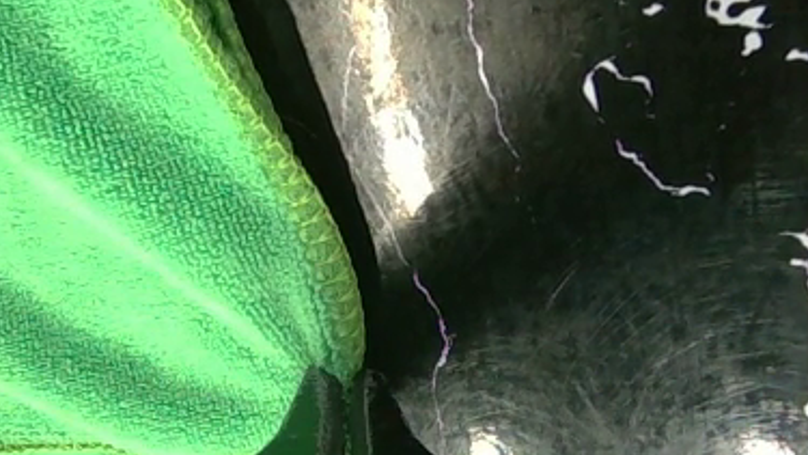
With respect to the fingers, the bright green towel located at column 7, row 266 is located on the left.
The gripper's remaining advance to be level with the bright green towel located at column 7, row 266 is 0.03 metres.
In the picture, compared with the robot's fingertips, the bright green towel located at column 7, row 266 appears higher.
